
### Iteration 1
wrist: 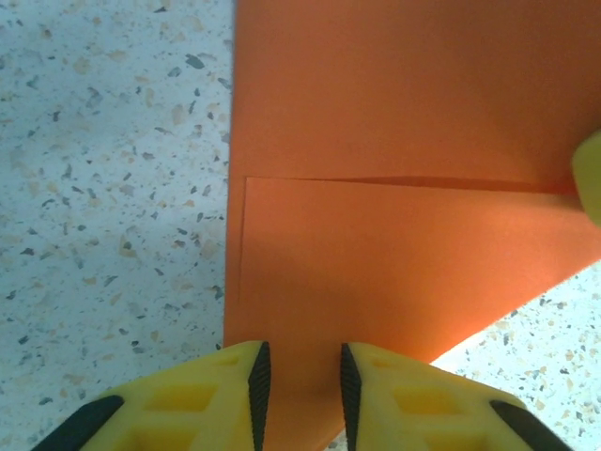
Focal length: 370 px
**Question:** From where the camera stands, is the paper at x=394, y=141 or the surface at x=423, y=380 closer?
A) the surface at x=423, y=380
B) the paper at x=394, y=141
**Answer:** A) the surface at x=423, y=380

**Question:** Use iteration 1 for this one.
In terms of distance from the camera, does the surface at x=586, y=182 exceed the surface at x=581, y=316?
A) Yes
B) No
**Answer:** B) No


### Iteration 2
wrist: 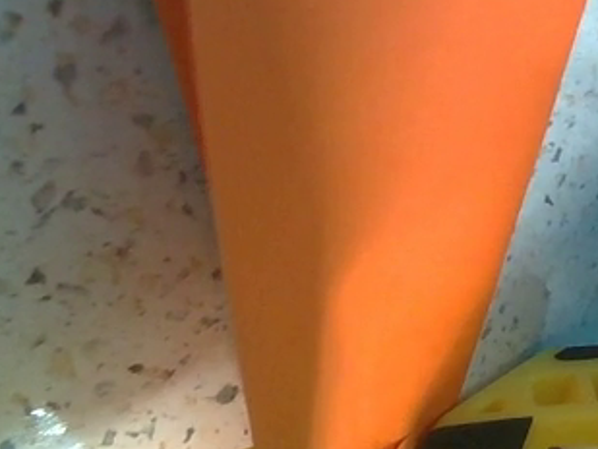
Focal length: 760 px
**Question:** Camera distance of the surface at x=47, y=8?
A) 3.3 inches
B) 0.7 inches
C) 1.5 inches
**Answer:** A) 3.3 inches

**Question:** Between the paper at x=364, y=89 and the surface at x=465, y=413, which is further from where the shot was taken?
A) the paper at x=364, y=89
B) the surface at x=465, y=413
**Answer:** B) the surface at x=465, y=413

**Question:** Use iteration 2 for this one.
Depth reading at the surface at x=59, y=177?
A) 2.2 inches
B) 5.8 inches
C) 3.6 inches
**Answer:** C) 3.6 inches


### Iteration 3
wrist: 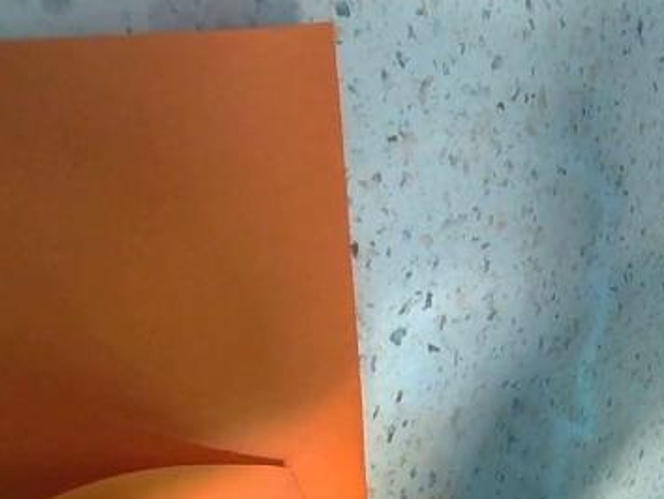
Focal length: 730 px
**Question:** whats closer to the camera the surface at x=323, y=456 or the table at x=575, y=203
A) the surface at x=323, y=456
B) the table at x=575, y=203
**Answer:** A) the surface at x=323, y=456

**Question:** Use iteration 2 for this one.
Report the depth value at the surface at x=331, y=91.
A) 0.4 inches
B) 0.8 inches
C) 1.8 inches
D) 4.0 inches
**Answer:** D) 4.0 inches


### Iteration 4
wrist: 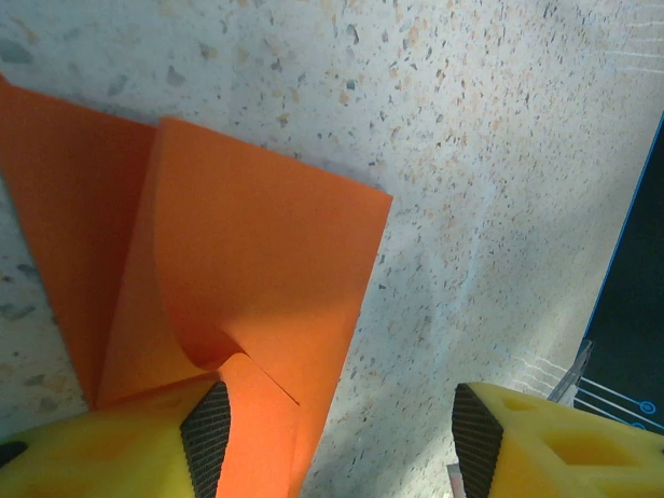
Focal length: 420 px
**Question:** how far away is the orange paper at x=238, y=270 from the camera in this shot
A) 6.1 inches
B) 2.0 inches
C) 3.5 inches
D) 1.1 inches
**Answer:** C) 3.5 inches

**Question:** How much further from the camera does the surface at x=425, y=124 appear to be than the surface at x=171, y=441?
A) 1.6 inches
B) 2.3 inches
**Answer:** B) 2.3 inches

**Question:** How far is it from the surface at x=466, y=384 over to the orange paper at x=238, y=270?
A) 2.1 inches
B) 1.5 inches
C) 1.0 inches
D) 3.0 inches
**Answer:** A) 2.1 inches

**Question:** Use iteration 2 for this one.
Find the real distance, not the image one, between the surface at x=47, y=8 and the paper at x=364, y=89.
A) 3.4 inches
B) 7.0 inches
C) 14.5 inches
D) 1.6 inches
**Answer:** D) 1.6 inches

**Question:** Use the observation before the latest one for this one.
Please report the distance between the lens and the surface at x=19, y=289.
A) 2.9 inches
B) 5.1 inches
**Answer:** A) 2.9 inches

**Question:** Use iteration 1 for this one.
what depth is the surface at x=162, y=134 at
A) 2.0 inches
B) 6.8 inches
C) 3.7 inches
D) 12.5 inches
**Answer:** C) 3.7 inches

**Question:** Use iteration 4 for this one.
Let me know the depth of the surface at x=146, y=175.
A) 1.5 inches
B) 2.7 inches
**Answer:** B) 2.7 inches

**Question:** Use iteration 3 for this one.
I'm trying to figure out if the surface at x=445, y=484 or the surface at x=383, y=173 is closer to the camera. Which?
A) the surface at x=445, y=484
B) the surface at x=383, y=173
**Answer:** B) the surface at x=383, y=173

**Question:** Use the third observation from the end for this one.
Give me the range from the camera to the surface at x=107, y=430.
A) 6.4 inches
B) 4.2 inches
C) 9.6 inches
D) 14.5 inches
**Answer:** B) 4.2 inches

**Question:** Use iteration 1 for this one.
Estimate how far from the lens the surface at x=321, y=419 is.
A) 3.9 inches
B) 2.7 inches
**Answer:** A) 3.9 inches

